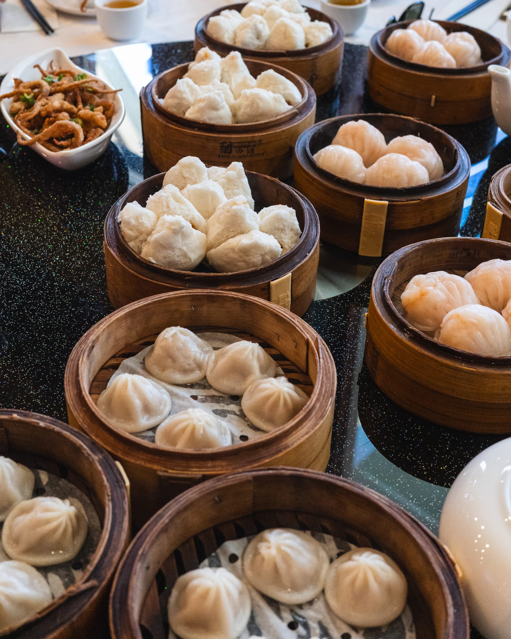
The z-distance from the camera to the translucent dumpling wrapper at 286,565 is 561 millimeters.
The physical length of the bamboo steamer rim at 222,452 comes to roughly 174 millimeters.
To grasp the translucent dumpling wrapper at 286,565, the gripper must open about 51 millimeters.
